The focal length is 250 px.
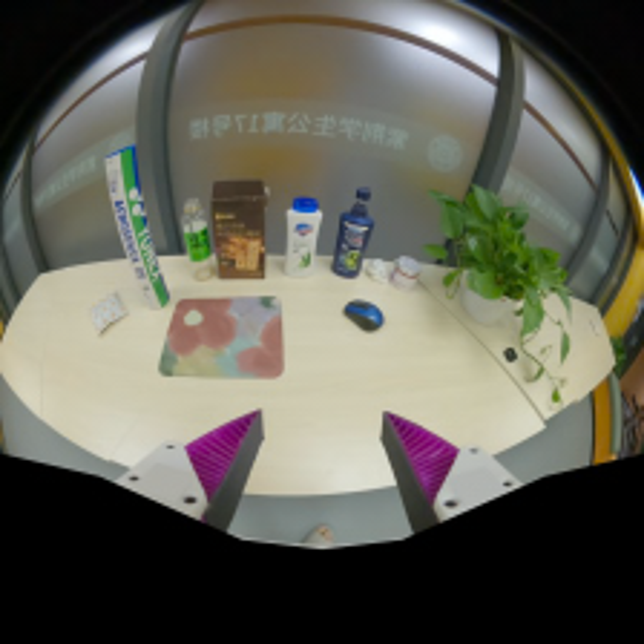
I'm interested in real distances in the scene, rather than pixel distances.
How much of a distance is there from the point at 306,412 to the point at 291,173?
596 millimetres

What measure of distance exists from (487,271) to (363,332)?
0.31 metres

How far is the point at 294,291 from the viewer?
60.1 cm

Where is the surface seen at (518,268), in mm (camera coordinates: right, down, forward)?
(379, -101, 364)

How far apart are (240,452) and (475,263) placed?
62.7 centimetres

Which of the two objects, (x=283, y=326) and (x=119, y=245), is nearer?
(x=283, y=326)

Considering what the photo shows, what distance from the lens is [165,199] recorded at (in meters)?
0.57

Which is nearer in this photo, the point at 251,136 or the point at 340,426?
the point at 340,426

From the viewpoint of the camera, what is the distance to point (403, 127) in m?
0.50

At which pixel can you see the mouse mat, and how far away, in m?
[222, 337], 0.484 m

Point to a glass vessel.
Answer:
(530, 372)

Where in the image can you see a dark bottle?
(355,234)

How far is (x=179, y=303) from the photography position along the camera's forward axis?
20.75 inches

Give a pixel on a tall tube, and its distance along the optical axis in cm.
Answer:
(122,211), 30.6 cm

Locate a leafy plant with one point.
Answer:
(510, 260)

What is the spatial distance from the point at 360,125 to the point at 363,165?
12.5 cm

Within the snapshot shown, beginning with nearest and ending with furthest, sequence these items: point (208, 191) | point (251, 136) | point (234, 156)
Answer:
point (251, 136) → point (234, 156) → point (208, 191)

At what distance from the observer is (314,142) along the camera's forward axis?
1.761 feet

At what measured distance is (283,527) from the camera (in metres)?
0.88

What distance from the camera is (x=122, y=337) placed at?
441mm

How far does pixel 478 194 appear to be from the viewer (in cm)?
42.9

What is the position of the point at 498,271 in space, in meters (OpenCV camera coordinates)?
(0.414, -0.116, 0.475)

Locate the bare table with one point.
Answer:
(87,360)
